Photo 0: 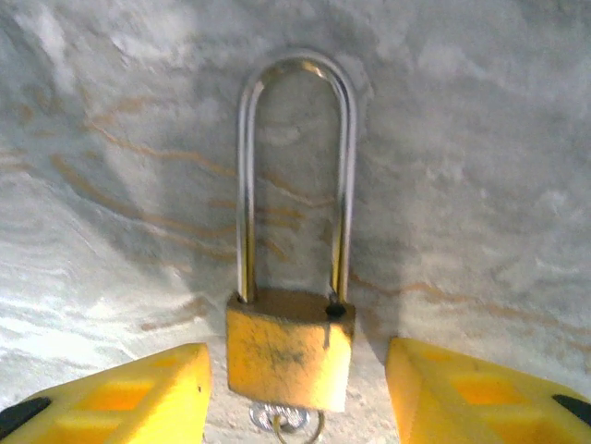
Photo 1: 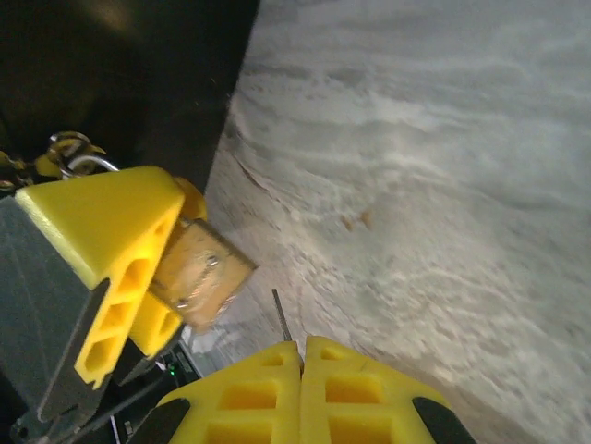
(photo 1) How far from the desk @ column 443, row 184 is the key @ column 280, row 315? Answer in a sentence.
The 3D distance between the key @ column 280, row 315 and the desk @ column 443, row 184 comes to 3.7 inches.
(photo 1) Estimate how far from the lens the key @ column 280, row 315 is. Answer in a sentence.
The key @ column 280, row 315 is at a depth of 5.6 inches.
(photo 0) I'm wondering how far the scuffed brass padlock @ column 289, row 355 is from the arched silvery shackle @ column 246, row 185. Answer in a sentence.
The estimated distance from the scuffed brass padlock @ column 289, row 355 to the arched silvery shackle @ column 246, row 185 is 1.6 inches.
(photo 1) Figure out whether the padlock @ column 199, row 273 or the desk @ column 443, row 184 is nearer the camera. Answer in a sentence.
Comparing the desk @ column 443, row 184 with the padlock @ column 199, row 273, the nearer to the camera is the desk.
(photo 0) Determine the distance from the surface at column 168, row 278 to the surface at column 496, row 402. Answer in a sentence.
The estimated distance from the surface at column 496, row 402 to the surface at column 168, row 278 is 3.1 inches.
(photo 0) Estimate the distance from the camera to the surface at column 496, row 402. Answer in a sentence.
Relative to the camera, the surface at column 496, row 402 sits at a depth of 2.8 inches.
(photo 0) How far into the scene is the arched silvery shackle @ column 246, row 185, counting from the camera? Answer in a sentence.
Along the camera's viewing axis, the arched silvery shackle @ column 246, row 185 is 3.2 inches out.
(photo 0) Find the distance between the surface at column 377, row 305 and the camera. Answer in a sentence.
The surface at column 377, row 305 has a depth from the camera of 3.5 inches.
